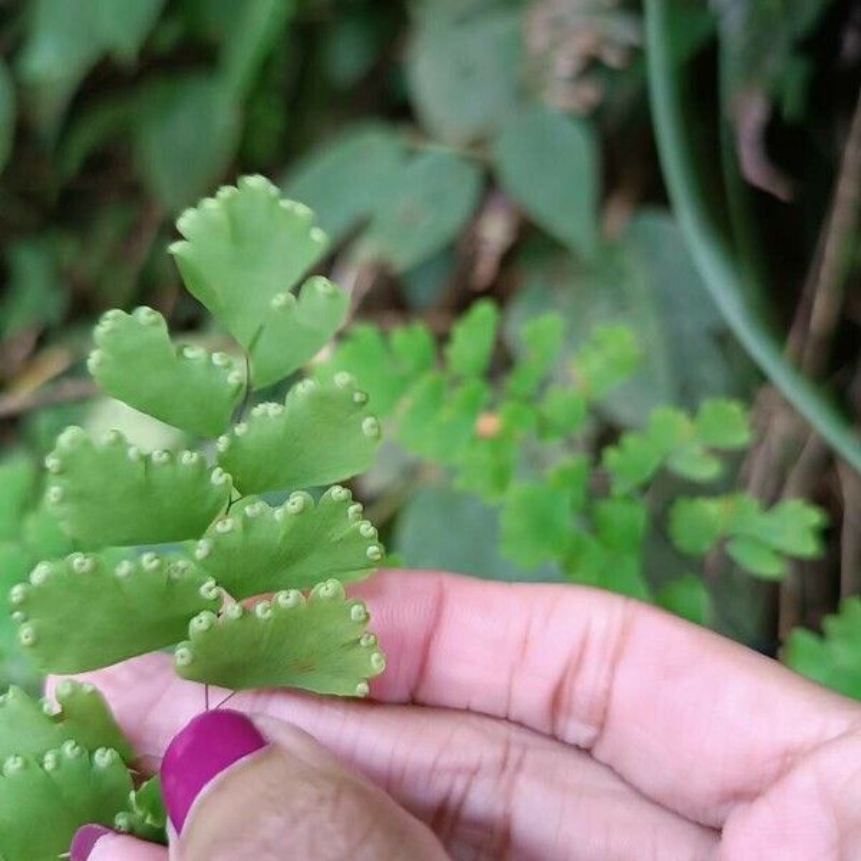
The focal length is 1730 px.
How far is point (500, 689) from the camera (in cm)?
20.3
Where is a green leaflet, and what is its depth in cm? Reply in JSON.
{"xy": [286, 645], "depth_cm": 16.8}
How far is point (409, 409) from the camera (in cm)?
24.0
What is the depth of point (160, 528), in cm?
16.5
